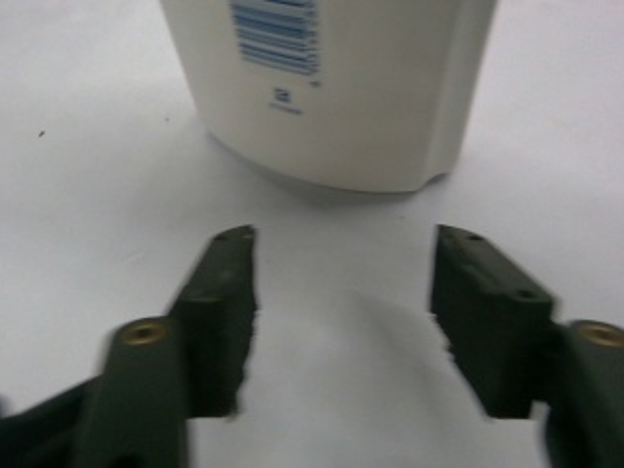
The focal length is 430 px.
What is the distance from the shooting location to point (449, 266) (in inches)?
3.47

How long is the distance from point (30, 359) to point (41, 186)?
0.068 meters

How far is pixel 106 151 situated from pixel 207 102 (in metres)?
0.054

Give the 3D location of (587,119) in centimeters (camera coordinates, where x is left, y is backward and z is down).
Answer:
(-10.5, -16.1, -4.3)

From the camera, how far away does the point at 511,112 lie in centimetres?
16.5

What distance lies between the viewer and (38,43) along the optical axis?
0.203m

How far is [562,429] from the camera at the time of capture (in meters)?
0.064

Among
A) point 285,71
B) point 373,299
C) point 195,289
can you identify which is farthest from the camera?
point 373,299

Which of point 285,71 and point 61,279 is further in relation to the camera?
point 61,279

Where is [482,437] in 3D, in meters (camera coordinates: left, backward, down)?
(-0.046, -0.113, 0.055)

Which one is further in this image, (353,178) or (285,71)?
(353,178)

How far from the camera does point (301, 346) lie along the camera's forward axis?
12.7 centimetres

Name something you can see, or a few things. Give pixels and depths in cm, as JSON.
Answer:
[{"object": "white bottle", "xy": [334, 88], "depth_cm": 11.1}]

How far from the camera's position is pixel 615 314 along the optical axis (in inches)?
4.96

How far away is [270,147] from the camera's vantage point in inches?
5.62

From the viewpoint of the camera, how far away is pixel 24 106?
0.603 ft

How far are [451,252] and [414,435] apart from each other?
57 mm

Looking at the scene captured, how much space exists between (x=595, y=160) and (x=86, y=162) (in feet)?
0.628
